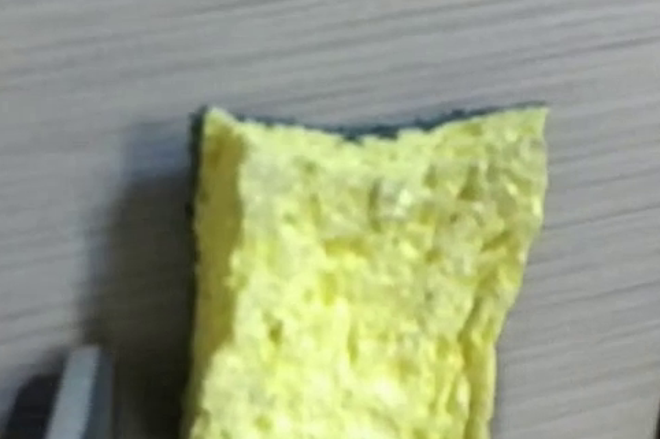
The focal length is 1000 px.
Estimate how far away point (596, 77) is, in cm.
15.9
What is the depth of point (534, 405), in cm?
18.0
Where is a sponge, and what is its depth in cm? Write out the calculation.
Pixel: (367, 229)
Opposite edges: (196, 310), (498, 332)
Apparent size = √((498 - 196)² + (332 - 310)²) = 303 px
Actual size ≈ 4.5 cm
Depth = focal length × actual size / apparent size = 1000 × 4.5 / 303 = 14.9 cm
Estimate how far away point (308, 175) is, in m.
0.137
